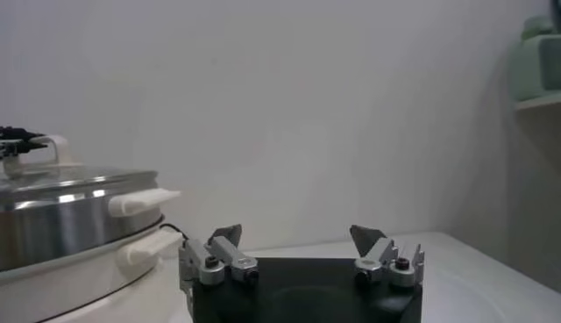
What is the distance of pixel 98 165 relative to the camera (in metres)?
0.701

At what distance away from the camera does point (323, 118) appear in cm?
68.9

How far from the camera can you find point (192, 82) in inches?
27.13

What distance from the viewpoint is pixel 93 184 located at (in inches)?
12.20

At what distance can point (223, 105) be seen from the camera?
0.691 m

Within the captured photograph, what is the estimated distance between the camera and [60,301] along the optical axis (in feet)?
0.926

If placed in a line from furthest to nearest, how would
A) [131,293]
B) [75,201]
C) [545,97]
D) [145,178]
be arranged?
[545,97]
[145,178]
[131,293]
[75,201]

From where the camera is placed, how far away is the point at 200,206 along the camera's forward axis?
2.305 feet

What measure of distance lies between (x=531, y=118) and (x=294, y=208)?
610 millimetres

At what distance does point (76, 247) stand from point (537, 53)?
89.5 centimetres

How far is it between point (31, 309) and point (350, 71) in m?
0.674

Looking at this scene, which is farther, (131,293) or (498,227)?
(498,227)

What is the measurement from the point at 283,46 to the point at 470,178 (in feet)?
1.810

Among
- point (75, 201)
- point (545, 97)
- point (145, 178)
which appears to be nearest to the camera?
point (75, 201)

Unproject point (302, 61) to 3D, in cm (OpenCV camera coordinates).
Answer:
(4.5, -24.0, 68.3)

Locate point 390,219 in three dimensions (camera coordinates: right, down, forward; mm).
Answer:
(260, 139, 698)

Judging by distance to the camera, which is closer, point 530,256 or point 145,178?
point 145,178

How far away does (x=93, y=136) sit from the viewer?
699mm

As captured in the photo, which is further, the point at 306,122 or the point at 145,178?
the point at 306,122

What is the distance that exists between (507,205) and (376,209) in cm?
32.2

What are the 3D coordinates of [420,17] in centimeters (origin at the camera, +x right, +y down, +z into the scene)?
(32.4, -34.5, 67.6)

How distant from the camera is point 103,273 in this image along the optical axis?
0.310m

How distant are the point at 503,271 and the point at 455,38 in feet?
1.718
